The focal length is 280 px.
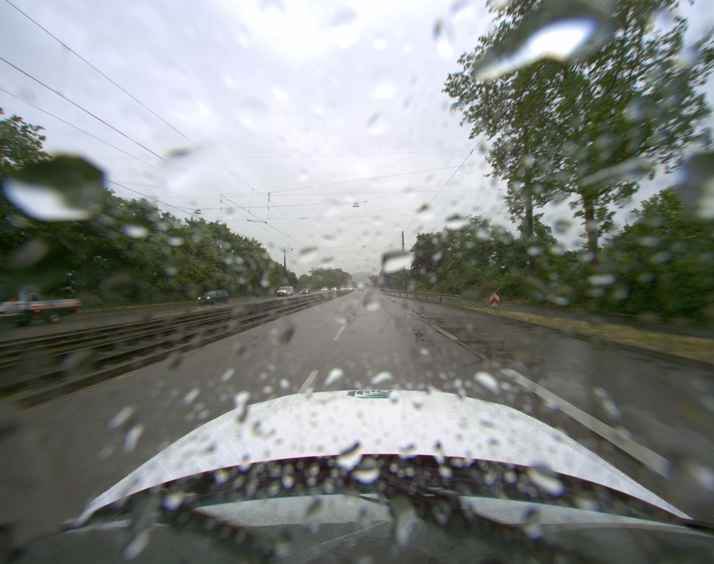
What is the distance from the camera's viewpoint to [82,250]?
23.0m

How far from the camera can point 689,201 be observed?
17.4ft

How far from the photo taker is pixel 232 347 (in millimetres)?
7309

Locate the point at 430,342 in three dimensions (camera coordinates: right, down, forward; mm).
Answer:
(1995, 1622, 7475)

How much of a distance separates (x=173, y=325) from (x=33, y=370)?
6.52 meters

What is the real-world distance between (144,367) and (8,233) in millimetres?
29687

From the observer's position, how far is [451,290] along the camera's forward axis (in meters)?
30.1

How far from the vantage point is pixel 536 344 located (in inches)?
272

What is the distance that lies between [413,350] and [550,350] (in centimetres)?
316

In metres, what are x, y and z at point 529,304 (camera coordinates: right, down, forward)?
(11.00, 1.45, 17.45)

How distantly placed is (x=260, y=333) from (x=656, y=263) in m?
15.8

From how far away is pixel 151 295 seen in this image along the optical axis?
32.5 m

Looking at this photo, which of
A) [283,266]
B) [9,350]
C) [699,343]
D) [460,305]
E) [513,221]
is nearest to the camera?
[699,343]

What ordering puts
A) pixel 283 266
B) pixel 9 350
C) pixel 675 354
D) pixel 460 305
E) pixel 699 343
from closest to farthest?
pixel 675 354, pixel 699 343, pixel 9 350, pixel 460 305, pixel 283 266

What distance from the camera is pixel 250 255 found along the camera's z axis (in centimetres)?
5478

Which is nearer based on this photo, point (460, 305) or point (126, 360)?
point (126, 360)

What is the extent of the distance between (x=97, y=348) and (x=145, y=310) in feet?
79.3

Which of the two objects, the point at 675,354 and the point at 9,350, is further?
the point at 9,350

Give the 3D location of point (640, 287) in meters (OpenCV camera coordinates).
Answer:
(11.49, 0.20, 10.91)

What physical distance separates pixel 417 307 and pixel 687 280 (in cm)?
1233

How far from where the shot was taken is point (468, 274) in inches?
1096

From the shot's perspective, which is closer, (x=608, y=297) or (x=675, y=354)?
(x=675, y=354)

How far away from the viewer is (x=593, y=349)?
6.33 metres
